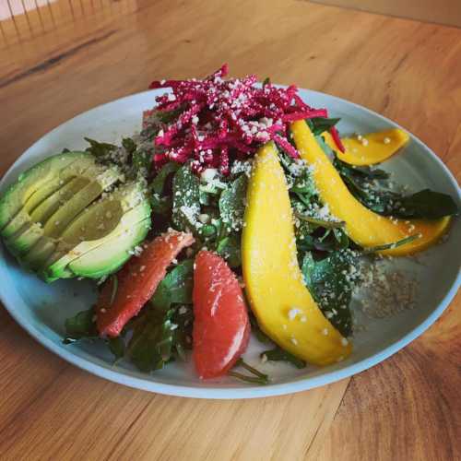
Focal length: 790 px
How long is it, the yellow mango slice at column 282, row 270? 11.1 cm.
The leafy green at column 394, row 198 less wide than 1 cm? Nope.
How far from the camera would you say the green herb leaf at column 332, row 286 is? 42.8 cm.
